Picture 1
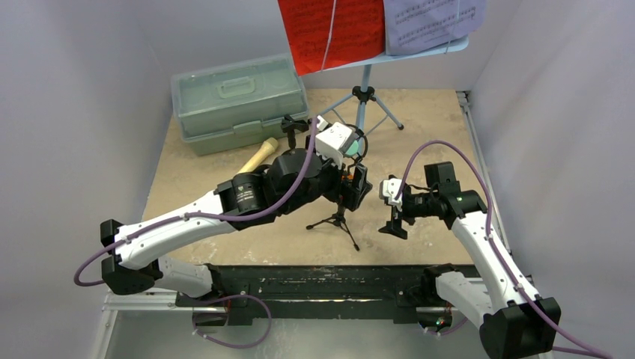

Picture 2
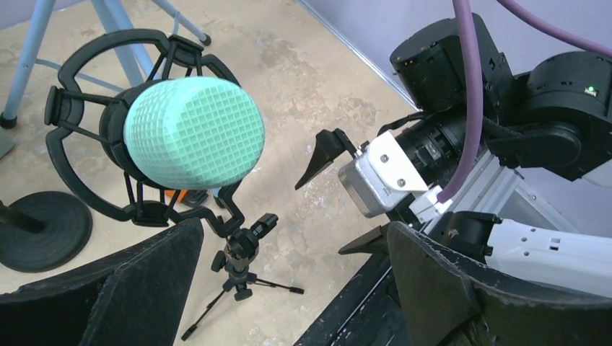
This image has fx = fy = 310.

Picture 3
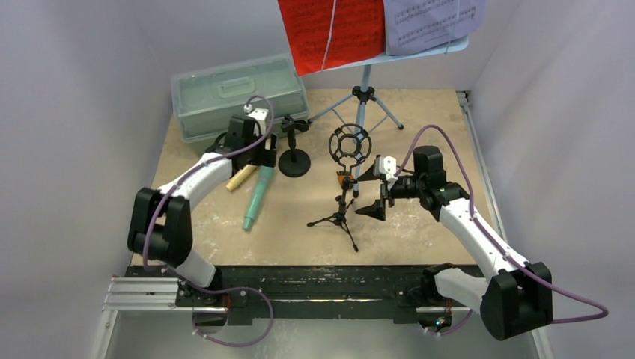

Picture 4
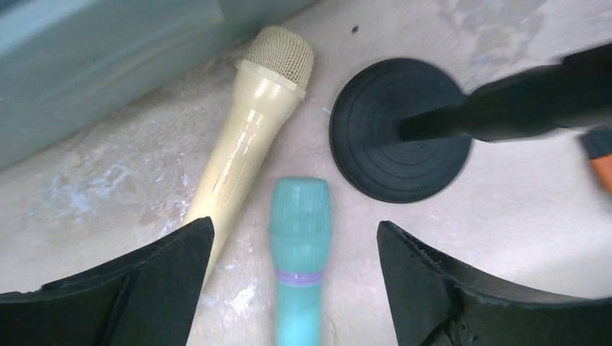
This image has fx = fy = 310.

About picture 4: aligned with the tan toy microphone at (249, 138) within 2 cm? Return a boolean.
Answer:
False
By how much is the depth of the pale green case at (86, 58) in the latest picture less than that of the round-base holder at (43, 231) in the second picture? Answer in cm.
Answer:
29.0
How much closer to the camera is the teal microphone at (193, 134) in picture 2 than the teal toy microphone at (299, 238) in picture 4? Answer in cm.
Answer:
10.5
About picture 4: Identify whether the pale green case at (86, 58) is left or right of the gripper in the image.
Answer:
left
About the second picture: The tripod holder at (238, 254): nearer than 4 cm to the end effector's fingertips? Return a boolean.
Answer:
False
